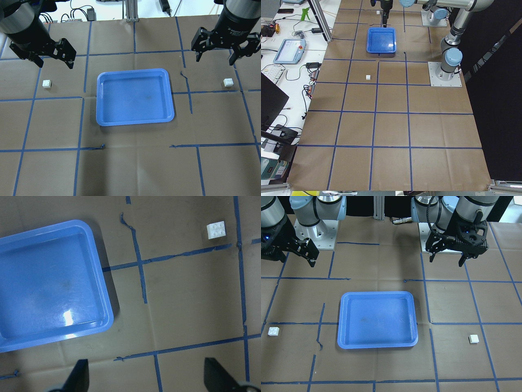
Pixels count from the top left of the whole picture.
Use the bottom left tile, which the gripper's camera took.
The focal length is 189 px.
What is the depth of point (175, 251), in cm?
44.7
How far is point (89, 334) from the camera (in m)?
0.463
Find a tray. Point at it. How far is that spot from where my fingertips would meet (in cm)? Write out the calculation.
Where the fingertips would meet: at (145, 363), depth ≈ 16.0 cm
Tray: at (49, 286), depth ≈ 46.9 cm
Ahead = object depth − fingertip depth = 46.9 − 16.0 = 30.9 cm
Right of the fingertips ≈ -21.8 cm
Down from the fingertips ≈ -7.6 cm
Total distance = √(ahead² + right² + down²) = √(30.9² + (-21.8)² + (-7.6)²) = 38.6 cm
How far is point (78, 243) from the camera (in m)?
0.447
